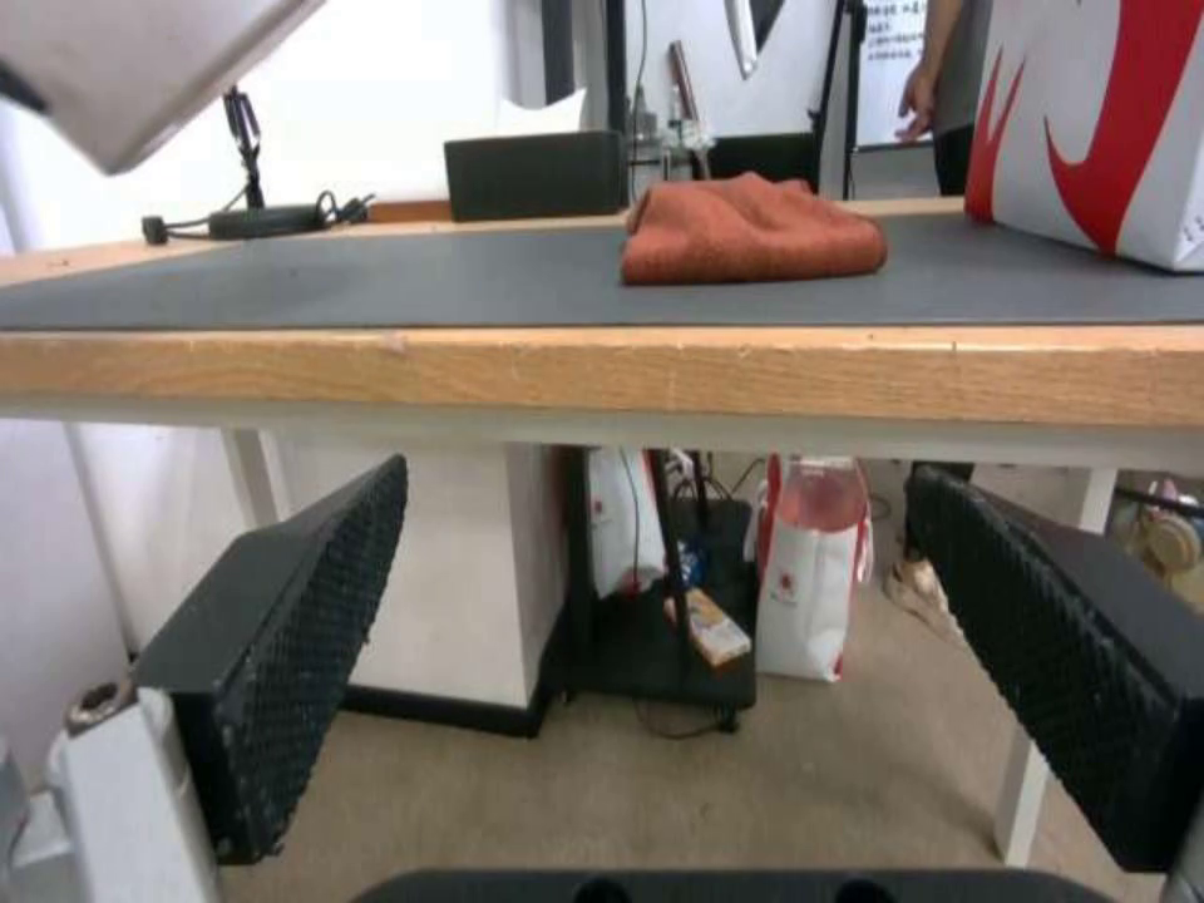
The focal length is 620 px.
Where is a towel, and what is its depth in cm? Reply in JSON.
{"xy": [746, 227], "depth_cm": 32.6}
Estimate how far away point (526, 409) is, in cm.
25.7
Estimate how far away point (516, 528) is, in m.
1.090
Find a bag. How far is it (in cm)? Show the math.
Position in the image: (625, 524)
Endpoints: (591, 523), (658, 518)
Apparent size = sqrt((658 - 591)^2 + (523 - 518)^2) = 67 px
Actual size: about 13.9 cm
Depth = focal length * actual size / apparent size = 620 * 13.9 / 67 = 128.6 cm
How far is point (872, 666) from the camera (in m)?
1.275
